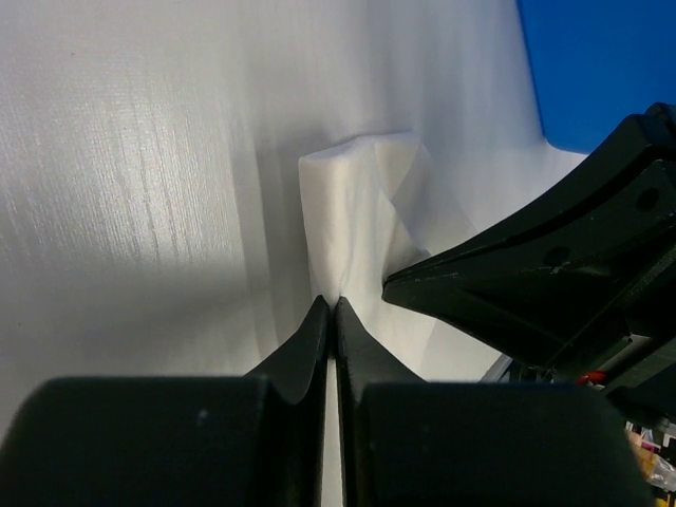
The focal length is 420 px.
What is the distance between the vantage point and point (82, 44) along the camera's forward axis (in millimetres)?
93

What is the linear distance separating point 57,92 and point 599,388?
0.677ft

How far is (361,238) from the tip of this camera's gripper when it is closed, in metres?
0.034

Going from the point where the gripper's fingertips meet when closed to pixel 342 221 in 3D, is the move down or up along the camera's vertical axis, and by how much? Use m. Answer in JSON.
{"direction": "up", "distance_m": 0.031}

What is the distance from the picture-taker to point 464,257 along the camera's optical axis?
0.176 meters

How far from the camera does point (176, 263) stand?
0.120 meters

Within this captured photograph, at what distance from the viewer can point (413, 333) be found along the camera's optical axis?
0.235 metres

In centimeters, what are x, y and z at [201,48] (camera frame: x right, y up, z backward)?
(-3.8, 5.7, -11.4)

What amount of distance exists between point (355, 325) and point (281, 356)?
28 millimetres

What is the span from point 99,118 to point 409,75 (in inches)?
5.45

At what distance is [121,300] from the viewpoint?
109 millimetres

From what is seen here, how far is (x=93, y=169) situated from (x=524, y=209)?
151mm

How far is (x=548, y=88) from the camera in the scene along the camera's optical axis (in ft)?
1.000

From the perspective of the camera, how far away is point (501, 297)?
0.175 m

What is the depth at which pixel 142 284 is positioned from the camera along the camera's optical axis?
4.44 inches

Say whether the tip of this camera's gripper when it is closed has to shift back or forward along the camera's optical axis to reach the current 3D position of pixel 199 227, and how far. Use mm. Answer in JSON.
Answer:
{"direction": "back", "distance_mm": 26}

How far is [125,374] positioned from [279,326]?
0.184 feet

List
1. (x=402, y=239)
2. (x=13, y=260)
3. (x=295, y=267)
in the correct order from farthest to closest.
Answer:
(x=402, y=239) → (x=295, y=267) → (x=13, y=260)

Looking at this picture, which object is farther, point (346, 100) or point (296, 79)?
point (346, 100)

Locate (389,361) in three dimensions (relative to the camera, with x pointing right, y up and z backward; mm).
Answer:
(11, -23, -89)

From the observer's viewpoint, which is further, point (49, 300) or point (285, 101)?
point (285, 101)

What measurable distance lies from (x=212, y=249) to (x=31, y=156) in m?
0.052

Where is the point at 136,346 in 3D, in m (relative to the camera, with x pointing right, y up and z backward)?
(-0.056, -0.025, -0.115)

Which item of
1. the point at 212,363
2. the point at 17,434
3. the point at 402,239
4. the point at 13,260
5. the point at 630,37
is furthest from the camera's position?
the point at 630,37

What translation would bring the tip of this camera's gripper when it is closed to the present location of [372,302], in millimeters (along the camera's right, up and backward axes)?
(19, -3, -43)

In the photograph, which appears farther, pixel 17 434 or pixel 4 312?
pixel 4 312

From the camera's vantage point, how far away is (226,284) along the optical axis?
0.134m
